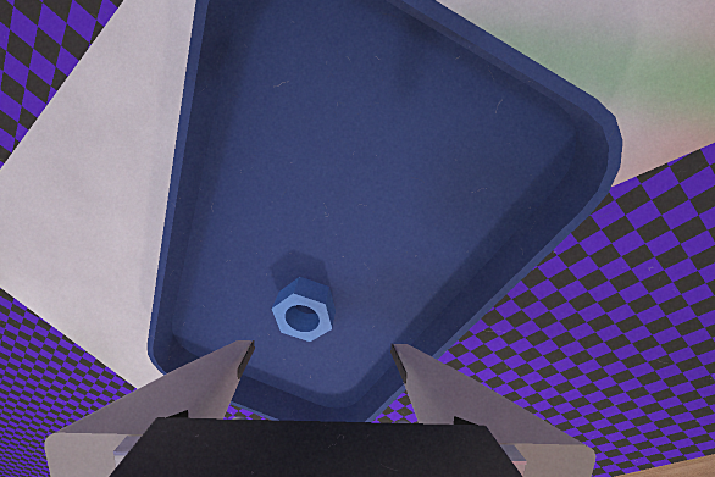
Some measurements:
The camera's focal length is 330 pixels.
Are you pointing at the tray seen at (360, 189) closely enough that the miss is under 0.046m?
No

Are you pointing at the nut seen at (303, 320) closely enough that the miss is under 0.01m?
No

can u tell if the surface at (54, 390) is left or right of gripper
Left

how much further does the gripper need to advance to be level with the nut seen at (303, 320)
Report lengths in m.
Approximately 0.089m

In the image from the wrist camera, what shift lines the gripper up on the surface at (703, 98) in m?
0.169m right, 0.110m up

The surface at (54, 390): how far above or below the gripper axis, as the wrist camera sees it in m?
0.147m down

